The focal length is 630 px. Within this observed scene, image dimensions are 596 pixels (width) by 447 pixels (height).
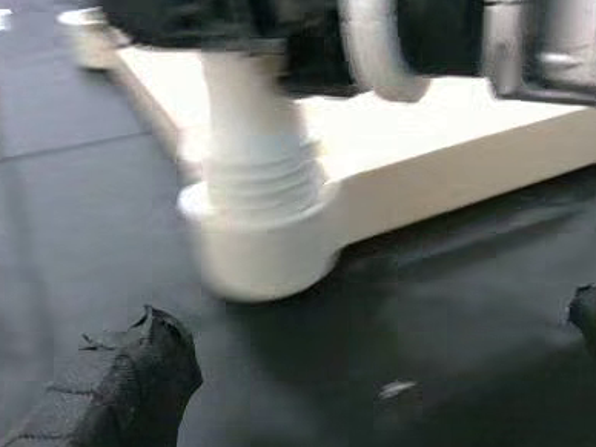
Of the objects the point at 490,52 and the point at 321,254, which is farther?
the point at 321,254

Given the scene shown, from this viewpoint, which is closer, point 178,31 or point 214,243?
point 178,31

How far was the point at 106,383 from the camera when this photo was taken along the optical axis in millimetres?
77

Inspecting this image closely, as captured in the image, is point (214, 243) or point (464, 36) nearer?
point (464, 36)

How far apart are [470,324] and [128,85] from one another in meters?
0.319

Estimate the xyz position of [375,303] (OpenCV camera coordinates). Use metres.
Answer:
(0.030, 0.031, 0.241)

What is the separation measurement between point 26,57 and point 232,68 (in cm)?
41.2

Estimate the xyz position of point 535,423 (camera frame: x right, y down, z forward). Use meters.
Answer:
(0.080, 0.068, 0.203)

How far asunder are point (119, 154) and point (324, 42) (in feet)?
0.756

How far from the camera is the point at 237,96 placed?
20.0 centimetres

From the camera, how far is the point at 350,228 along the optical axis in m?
0.267

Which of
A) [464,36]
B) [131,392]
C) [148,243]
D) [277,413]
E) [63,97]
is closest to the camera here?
[131,392]

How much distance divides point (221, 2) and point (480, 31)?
6.7cm

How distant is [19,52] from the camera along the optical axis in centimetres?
55.1

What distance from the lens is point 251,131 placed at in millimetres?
208

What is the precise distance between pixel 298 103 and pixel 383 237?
0.089 meters

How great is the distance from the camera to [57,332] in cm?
24.3

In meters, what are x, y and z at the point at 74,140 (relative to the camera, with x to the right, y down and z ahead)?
(-0.135, -0.049, 0.395)

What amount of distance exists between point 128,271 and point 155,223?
3.8 centimetres

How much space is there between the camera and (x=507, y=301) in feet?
0.771

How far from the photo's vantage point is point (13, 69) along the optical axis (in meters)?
0.515

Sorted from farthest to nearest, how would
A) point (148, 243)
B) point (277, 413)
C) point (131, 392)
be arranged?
point (148, 243), point (277, 413), point (131, 392)

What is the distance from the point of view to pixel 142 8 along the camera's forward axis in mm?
177
